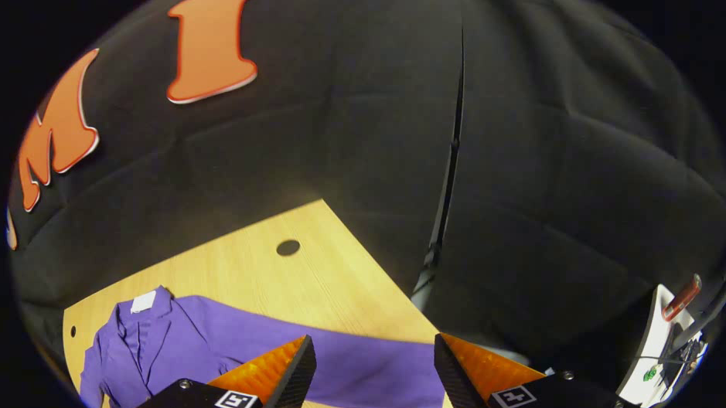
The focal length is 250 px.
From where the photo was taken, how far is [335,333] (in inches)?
12.53

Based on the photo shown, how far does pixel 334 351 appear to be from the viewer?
29.2 cm

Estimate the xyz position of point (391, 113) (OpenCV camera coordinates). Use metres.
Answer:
(0.066, -0.249, 0.560)

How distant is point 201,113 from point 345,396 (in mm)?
558

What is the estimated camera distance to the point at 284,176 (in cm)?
56.5

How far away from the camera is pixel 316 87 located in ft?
1.459

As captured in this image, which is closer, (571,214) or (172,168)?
(172,168)

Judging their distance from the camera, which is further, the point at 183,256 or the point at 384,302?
the point at 183,256

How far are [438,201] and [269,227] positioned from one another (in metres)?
0.525

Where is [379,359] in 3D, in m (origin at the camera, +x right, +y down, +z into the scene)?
(0.021, 0.237, 0.276)

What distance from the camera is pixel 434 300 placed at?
3.127 feet

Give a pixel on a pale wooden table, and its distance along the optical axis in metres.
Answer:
(329, 289), 0.406 metres

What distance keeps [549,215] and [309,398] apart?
25.67 inches

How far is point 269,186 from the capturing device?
56.2 cm

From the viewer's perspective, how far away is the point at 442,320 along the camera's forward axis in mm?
954

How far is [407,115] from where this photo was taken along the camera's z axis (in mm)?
579

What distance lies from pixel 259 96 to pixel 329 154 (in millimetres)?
232

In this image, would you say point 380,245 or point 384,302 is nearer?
point 384,302
